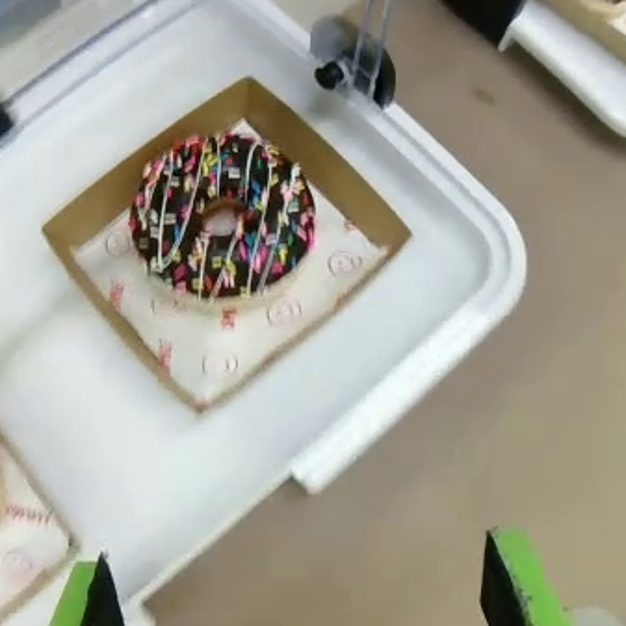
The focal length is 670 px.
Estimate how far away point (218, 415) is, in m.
0.338
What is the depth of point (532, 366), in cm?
35.6
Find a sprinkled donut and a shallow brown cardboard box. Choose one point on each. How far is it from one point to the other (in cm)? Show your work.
Sprinkled donut: pixel (225, 173), depth ≈ 32.4 cm
Shallow brown cardboard box: pixel (246, 99), depth ≈ 35.2 cm
Difference across the image ≈ 5.2 cm
Depth difference = 35.2 - 32.4 = 2.8 cm
Total distance = sqrt(difference across the image^2 + depth difference^2) = sqrt(5.2^2 + 2.8^2) = 5.9 cm
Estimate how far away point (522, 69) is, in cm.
39.5
